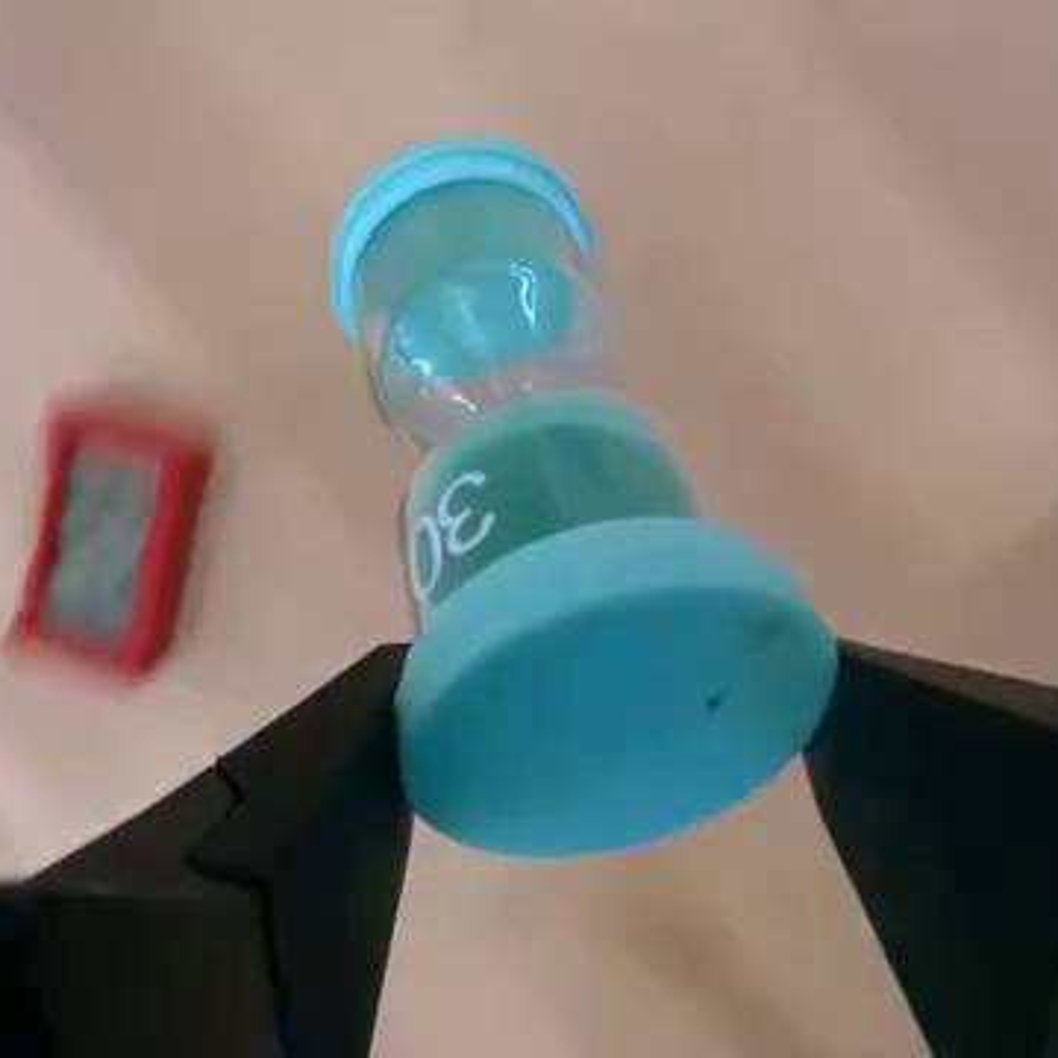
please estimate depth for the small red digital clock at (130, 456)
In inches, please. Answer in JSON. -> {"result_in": 8.7}
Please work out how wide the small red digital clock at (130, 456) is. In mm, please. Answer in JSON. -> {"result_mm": 34}
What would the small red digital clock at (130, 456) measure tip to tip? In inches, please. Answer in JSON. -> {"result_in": 2.5}
